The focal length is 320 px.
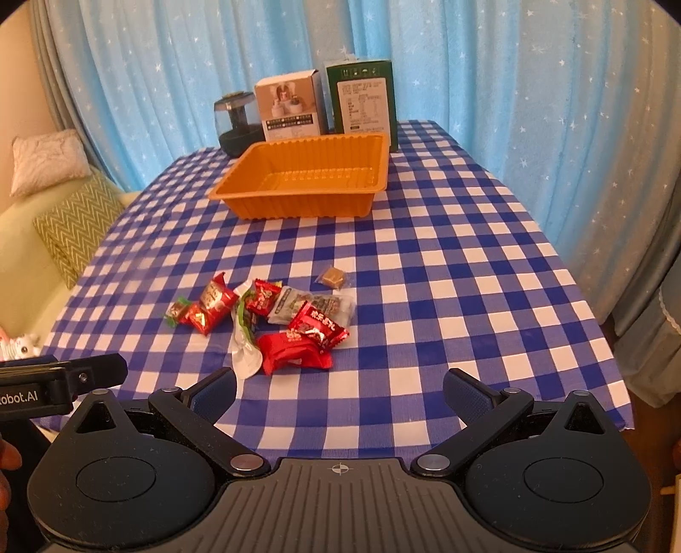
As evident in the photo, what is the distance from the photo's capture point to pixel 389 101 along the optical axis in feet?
1.79

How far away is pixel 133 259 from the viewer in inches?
18.98

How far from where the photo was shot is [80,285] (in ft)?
1.49

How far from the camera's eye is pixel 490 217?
0.44m

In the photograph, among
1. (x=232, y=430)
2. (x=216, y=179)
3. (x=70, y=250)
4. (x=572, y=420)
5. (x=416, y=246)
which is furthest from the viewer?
(x=70, y=250)

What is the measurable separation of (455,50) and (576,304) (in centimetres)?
79.9

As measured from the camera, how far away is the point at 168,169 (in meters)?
0.80

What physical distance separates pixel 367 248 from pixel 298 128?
42.3cm

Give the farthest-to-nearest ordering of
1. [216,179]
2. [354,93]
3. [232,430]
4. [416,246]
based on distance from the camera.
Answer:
[216,179], [354,93], [416,246], [232,430]

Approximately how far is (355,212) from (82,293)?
0.51 meters

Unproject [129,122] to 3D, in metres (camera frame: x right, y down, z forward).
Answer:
(-0.947, -0.768, 1.031)

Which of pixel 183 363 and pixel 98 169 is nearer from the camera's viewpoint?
pixel 183 363

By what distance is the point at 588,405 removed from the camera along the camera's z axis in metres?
0.07

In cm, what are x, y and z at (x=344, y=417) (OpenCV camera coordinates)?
(0.3, 10.7, 26.2)

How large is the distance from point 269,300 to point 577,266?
131.0 cm

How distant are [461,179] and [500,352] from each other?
357mm

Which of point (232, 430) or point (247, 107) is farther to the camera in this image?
point (247, 107)

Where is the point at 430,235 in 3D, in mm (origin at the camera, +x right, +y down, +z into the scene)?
(123, -80, 420)

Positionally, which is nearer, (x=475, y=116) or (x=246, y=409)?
(x=246, y=409)

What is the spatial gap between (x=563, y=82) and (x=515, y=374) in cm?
86.4

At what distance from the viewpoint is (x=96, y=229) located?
104.9cm

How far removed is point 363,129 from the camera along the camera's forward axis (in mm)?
588

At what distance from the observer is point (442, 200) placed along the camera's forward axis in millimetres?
479
